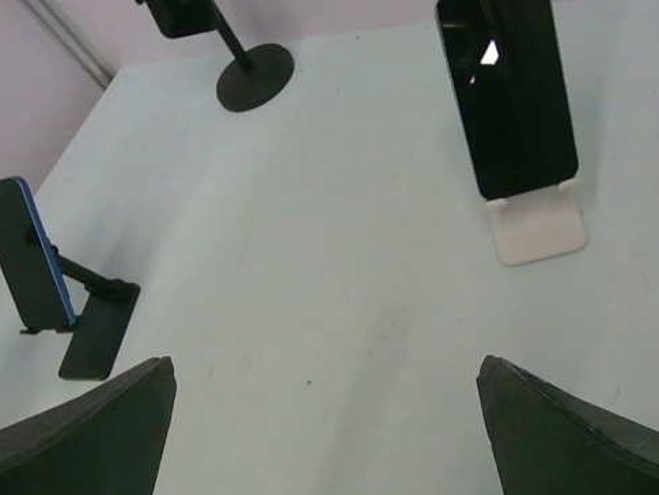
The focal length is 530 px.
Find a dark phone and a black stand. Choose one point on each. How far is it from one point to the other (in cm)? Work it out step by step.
Dark phone: at (496, 26), depth ~ 34.0 cm
Black stand: at (258, 74), depth ~ 67.4 cm
Offset in the image plane ~ 22.9 cm
Depth offset = 67.4 - 34.0 = 33.4 cm
Straight-line distance = sqrt(offset in the image plane**2 + depth offset**2) = sqrt(22.9**2 + 33.4**2) = 40.5 cm
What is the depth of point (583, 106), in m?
0.46
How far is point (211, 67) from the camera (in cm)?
75.9
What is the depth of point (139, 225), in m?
0.65
